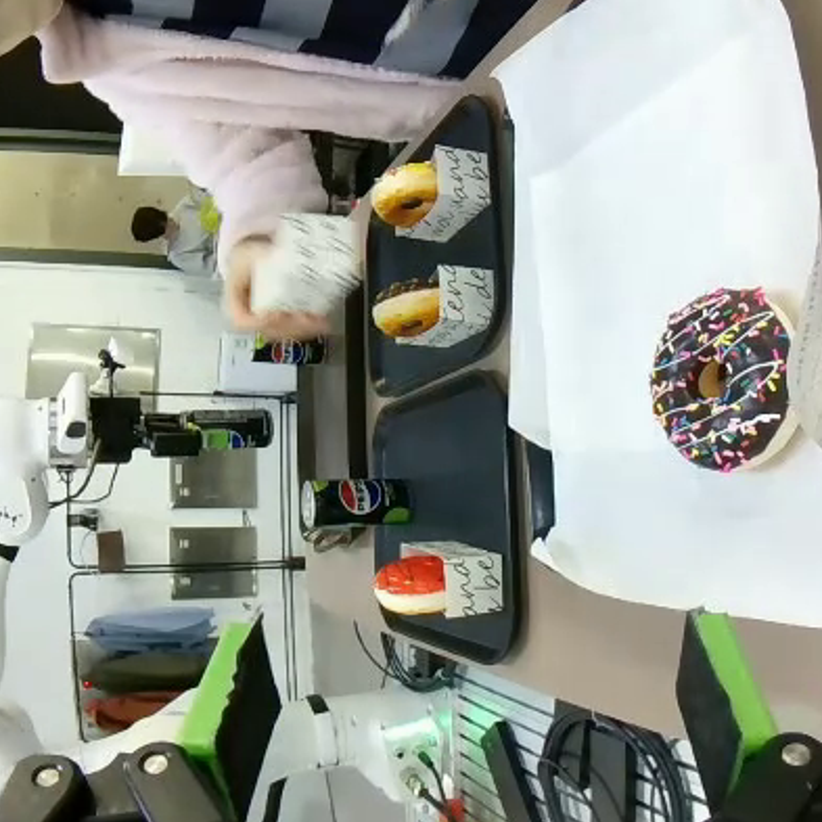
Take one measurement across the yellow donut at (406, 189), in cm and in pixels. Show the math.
Physical span ≈ 5.7 cm
Edge pixels: (404, 166), (404, 226)
Apparent span = 226 - 166 = 60 px
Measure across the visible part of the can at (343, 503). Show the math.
Physical span ≈ 11.1 cm
Edge pixels: (301, 506), (409, 500)
Apparent span = sqrt((409 - 301)^2 + (506 - 500)^2) = 108 px
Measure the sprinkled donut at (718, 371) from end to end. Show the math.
Physical span ≈ 8.8 cm
Edge pixels: (716, 291), (727, 471)
Apparent span = sqrt((727 - 716)^2 + (471 - 291)^2) = 180 px
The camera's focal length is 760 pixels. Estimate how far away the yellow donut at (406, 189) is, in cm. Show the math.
Distance from the camera = focal length * physical span / apparent span = 760 * 5.7 / 60 = 72.2 cm
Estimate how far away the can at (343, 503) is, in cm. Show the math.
Distance from the camera = focal length * physical span / apparent span = 760 * 11.1 / 108 = 78.1 cm
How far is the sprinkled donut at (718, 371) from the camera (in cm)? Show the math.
Distance from the camera = focal length * physical span / apparent span = 760 * 8.8 / 180 = 37.2 cm
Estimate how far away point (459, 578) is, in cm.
61.9
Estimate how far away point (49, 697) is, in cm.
323.2
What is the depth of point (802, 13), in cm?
33.7
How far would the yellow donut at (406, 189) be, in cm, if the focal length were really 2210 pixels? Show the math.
Distance from the camera = focal length * physical span / apparent span = 2210 * 5.7 / 60 = 209.9 cm
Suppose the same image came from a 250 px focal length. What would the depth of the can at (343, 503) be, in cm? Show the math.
Distance from the camera = focal length * physical span / apparent span = 250 * 11.1 / 108 = 25.7 cm
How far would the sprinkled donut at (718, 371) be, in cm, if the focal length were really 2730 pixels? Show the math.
Distance from the camera = focal length * physical span / apparent span = 2730 * 8.8 / 180 = 133.5 cm
